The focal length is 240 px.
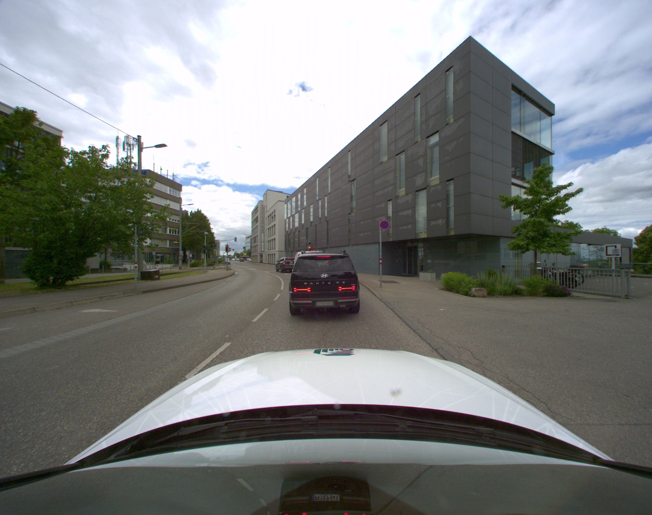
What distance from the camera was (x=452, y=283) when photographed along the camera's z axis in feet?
33.3

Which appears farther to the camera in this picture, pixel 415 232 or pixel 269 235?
pixel 269 235

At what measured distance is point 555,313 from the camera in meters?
6.23

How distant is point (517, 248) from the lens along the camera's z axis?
36.8 ft

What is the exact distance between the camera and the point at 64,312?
285 inches

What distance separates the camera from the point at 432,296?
9.00 metres

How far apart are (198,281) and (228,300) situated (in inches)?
323

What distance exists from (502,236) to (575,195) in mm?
5512

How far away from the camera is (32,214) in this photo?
870 centimetres

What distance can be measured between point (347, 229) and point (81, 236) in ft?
63.5

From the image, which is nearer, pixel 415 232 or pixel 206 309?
pixel 206 309

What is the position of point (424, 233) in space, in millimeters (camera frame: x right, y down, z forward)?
(6211, -1498, 16139)

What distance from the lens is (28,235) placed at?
8669 mm

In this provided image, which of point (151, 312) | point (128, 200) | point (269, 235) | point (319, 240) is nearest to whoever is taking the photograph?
point (151, 312)

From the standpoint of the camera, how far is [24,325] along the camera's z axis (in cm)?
594

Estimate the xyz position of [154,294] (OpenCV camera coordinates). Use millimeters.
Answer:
(-7994, 1727, 11073)

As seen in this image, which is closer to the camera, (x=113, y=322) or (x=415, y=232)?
(x=113, y=322)

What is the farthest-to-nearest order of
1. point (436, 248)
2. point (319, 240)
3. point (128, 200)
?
point (319, 240) > point (436, 248) > point (128, 200)

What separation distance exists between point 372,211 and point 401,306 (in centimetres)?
1504

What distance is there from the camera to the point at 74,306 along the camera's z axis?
8044 mm

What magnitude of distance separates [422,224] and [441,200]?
2097 mm

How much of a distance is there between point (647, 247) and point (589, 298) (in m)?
57.3

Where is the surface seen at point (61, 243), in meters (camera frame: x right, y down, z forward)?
(-12.64, -0.56, 11.45)
